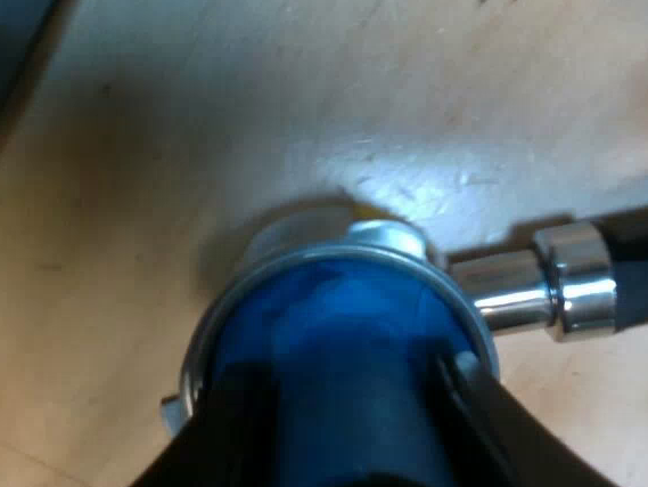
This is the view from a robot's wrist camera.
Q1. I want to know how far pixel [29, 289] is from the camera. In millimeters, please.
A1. 165 millimeters.

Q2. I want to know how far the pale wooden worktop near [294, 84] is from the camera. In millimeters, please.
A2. 162 millimeters.

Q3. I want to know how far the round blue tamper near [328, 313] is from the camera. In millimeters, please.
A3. 114 millimeters.

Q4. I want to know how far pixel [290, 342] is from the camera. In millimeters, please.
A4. 111 millimeters.

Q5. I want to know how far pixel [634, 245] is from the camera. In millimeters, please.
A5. 146 millimeters.

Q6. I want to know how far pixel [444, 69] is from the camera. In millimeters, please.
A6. 163 millimeters.

